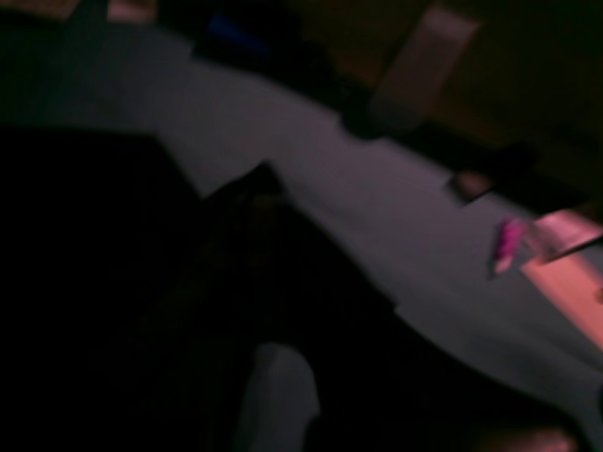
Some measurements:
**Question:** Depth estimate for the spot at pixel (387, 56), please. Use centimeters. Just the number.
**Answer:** 54.3

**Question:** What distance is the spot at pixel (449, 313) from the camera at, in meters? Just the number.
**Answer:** 0.362

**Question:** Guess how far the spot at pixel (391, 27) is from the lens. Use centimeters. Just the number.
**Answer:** 52.5

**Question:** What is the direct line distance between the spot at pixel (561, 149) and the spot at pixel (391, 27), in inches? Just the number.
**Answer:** 12.3

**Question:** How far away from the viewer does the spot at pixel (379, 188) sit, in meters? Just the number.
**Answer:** 0.412

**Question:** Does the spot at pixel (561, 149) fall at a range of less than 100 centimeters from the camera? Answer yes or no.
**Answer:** Yes

